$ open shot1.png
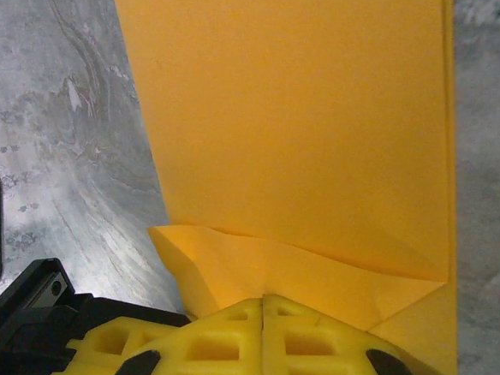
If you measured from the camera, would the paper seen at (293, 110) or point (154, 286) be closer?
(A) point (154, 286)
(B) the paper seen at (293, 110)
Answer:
(B)
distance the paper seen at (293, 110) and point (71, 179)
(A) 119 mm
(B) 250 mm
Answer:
(B)
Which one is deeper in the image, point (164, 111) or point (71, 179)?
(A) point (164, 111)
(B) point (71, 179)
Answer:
(B)
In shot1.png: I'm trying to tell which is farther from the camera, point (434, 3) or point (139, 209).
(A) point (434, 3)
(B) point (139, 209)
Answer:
(B)
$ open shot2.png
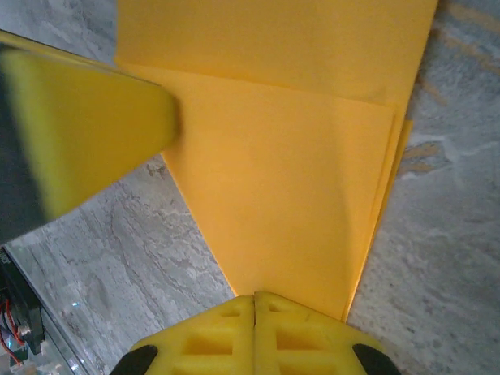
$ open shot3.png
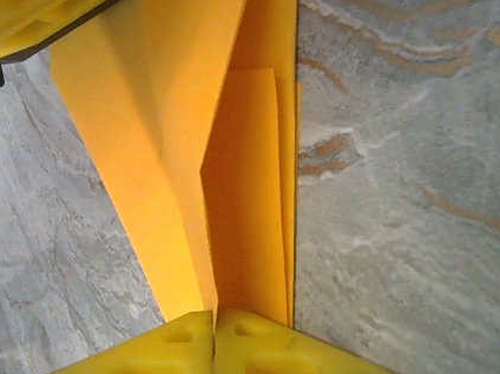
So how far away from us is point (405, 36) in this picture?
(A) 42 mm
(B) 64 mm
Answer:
(B)
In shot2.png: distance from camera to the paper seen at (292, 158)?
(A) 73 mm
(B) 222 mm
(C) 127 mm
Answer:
(A)
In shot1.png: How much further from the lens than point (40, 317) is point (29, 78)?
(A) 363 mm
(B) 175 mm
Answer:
(B)
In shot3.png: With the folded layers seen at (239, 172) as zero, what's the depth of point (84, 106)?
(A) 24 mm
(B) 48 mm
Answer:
(B)
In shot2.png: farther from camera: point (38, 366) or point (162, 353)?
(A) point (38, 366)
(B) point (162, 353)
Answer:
(A)
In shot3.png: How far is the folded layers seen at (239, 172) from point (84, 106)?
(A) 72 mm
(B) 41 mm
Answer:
(A)
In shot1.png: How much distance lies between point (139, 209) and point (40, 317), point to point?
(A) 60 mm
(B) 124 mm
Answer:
(A)
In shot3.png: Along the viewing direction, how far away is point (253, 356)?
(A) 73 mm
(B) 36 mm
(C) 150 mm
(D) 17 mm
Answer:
(A)
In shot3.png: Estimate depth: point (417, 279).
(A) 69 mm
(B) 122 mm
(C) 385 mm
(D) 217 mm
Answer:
(A)
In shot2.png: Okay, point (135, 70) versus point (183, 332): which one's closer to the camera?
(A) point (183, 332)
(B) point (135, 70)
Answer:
(A)
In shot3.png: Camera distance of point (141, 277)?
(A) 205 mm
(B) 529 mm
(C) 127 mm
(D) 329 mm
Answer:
(C)
